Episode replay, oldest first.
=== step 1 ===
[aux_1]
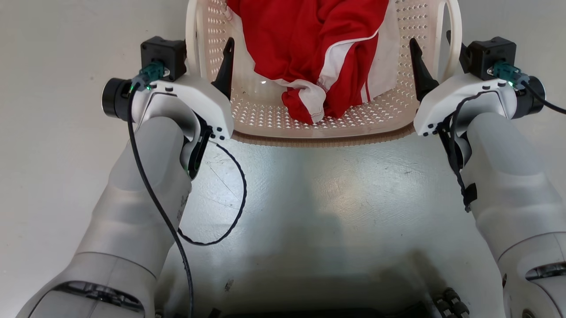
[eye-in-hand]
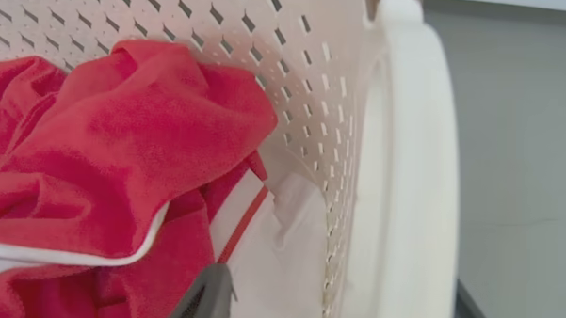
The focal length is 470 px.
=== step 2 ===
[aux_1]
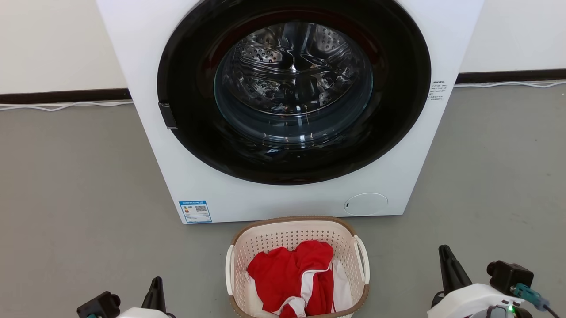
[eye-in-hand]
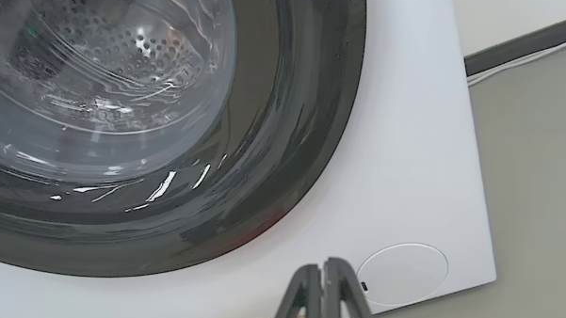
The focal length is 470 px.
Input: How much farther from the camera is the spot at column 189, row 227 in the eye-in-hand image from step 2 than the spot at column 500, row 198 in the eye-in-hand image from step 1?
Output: 22.8cm.
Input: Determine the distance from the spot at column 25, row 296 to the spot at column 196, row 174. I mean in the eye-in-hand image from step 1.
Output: Roughly 5.6cm.
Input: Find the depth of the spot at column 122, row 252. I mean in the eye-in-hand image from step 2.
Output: Roughly 45.7cm.
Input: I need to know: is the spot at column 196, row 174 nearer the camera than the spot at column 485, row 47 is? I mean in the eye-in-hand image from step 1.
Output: Yes.
